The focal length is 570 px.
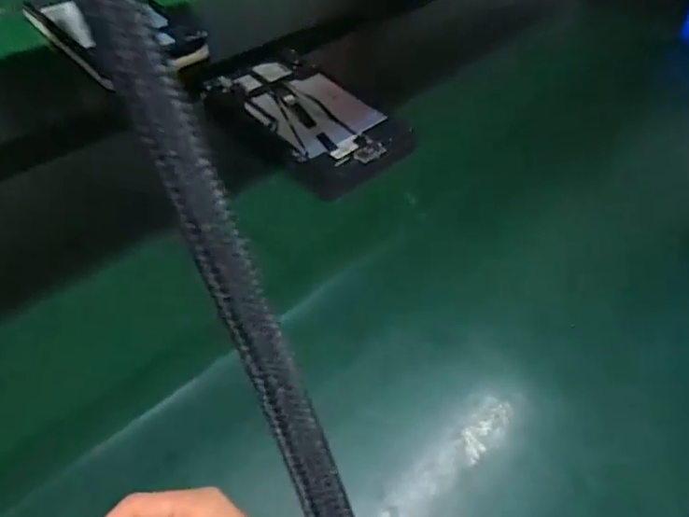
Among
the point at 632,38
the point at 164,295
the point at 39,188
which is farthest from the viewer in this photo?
the point at 632,38

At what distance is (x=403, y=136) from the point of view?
70.3 cm

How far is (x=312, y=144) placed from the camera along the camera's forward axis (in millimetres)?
669

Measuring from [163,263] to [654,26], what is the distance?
93.1 centimetres

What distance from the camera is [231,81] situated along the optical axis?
729 millimetres

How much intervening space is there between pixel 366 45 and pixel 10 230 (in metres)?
0.677

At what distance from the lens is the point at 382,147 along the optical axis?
0.675 m

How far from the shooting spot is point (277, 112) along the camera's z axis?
707mm

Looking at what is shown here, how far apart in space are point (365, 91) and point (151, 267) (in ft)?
2.097

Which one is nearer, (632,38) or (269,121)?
(269,121)

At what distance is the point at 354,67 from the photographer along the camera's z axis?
1048 millimetres

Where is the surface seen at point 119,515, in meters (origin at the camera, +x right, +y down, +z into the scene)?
(-0.136, 0.155, 0.342)

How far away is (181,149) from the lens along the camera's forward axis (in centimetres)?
69.5

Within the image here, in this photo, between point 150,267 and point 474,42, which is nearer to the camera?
point 150,267

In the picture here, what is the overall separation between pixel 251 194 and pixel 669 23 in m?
0.836

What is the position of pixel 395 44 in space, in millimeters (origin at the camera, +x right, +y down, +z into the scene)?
(92, -389, 1029)

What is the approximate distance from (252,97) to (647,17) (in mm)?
726

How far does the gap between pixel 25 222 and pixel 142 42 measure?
0.305 metres

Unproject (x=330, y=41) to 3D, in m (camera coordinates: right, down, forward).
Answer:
(-0.026, -0.390, 1.020)

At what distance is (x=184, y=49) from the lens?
0.781m

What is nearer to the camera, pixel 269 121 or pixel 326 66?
pixel 269 121

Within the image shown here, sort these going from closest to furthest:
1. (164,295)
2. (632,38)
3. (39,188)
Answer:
(164,295)
(39,188)
(632,38)

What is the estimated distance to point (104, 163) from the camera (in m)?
0.692
